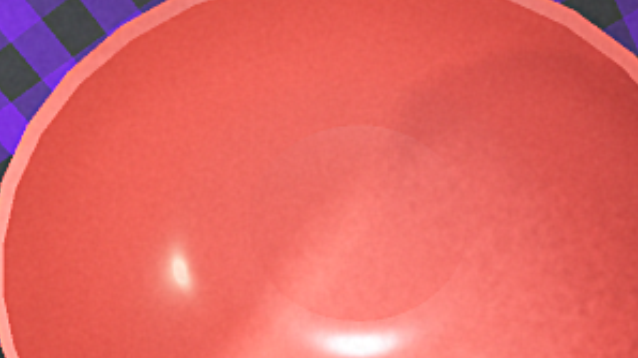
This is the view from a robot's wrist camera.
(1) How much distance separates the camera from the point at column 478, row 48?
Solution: The camera sees the point at column 478, row 48 at a depth of 15.5 cm.
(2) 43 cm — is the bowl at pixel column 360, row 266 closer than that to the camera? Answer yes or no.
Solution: yes
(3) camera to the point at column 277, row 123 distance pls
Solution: The depth at the point at column 277, row 123 is 18.6 cm.
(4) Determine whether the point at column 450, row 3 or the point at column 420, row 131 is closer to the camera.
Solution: The point at column 450, row 3 and the point at column 420, row 131 differ in depth, and the closer of them is the point at column 450, row 3.
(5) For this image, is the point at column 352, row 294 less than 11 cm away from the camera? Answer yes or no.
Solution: no
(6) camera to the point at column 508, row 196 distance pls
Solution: The estimated depth of the point at column 508, row 196 from the camera is 19.0 cm.
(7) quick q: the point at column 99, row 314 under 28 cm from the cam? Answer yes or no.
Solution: yes
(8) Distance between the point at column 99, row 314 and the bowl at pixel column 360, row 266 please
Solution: Taking depth into account, the point at column 99, row 314 and the bowl at pixel column 360, row 266 are 7.8 cm apart.
